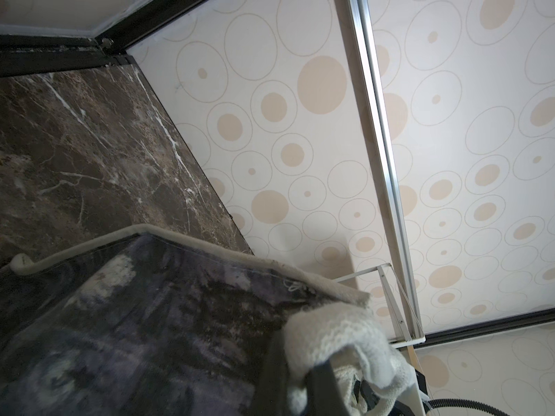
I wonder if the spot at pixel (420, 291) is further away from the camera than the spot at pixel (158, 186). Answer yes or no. yes
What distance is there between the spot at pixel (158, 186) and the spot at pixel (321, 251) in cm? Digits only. 50.1
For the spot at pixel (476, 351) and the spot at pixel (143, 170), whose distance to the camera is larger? spot at pixel (476, 351)
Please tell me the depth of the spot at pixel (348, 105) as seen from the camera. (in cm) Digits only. 50.9
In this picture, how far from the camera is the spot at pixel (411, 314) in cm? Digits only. 83.2
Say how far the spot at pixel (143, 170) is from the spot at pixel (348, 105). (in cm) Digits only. 42.3
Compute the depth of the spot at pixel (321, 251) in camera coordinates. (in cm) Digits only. 73.8
